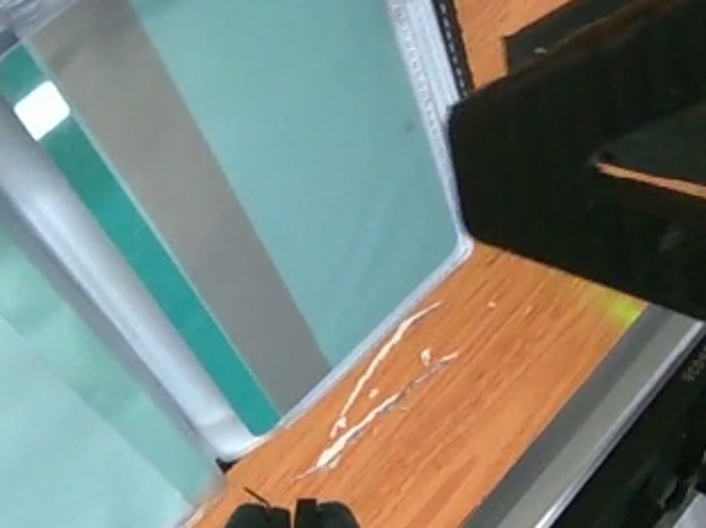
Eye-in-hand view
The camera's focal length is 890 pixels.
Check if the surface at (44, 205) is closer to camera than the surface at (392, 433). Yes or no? yes
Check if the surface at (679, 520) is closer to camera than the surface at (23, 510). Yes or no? no
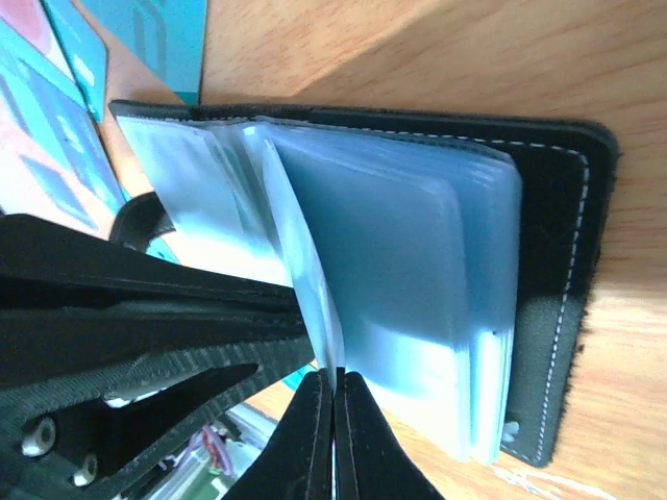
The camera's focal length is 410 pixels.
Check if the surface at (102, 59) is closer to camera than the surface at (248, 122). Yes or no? no
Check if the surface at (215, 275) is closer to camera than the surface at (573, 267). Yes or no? no
